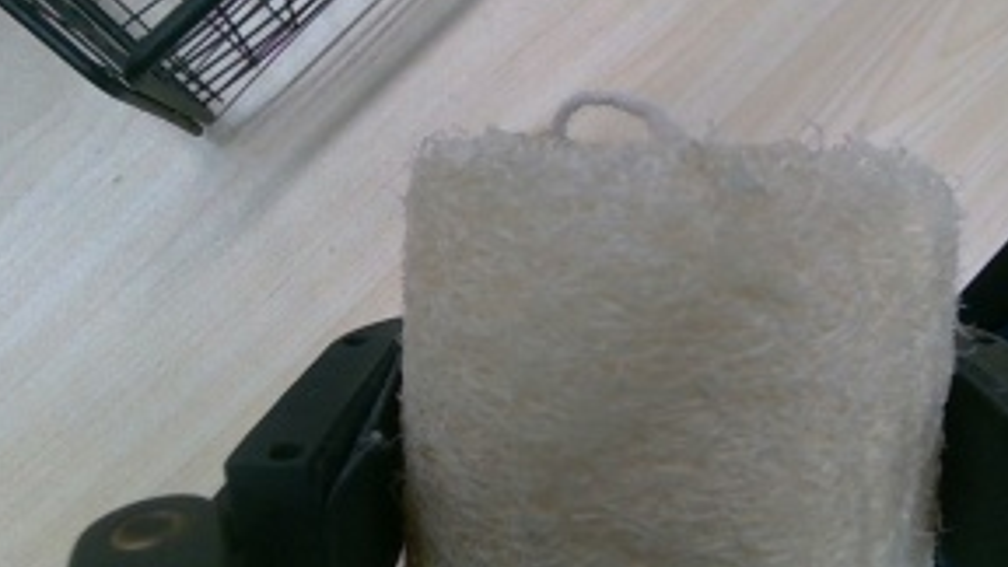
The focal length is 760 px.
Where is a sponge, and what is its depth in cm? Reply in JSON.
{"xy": [677, 442], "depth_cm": 6.9}
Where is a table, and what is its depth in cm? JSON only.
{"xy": [57, 285], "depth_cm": 19.3}
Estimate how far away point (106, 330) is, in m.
0.198
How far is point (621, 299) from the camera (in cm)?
6.6
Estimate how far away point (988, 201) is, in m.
0.274
